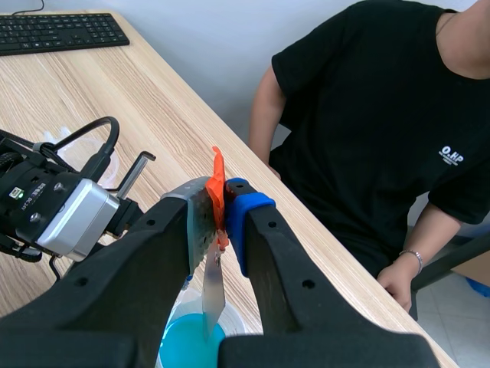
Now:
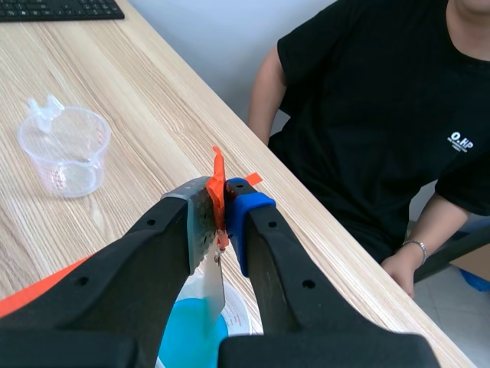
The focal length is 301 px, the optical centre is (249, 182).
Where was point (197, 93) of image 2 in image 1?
[199, 115]
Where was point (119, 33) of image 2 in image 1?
[124, 59]
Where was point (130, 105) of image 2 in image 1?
[136, 129]
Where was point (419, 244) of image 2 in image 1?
[414, 253]
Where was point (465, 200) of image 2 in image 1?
[459, 210]
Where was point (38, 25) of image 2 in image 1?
[50, 55]
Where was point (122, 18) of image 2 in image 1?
[128, 44]
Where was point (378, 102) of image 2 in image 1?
[371, 119]
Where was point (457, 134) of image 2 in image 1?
[447, 148]
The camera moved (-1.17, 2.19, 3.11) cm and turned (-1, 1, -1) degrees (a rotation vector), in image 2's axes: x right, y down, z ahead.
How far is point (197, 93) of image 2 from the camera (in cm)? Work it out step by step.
In image 1: (199, 115)
Lens distortion: small
Without the rotation = (199, 115) rotated by (1, -1, 1) degrees = (195, 108)
Shift in y = 108 - 93 = 15 px
Pixels from centre = 108 - 182 = -74 px
Depth = (focal length · move down - pixels from centre · move ahead) / shift = (301 · 2.19 - (-74) · 3.11) / 15 = (659.19 - (-230.14)) / 15 = 889.33 / 15 = 59.3 cm
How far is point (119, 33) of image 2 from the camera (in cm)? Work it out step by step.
In image 1: (124, 59)
Lens distortion: small
Without the rotation = (124, 59) rotated by (1, -1, 1) degrees = (119, 50)
Shift in y = 50 - 33 = 17 px
Pixels from centre = 50 - 182 = -132 px
Depth = (focal length · move down - pixels from centre · move ahead) / shift = (301 · 2.19 - (-132) · 3.11) / 17 = (659.19 - (-410.52)) / 17 = 1069.71 / 17 = 62.9 cm
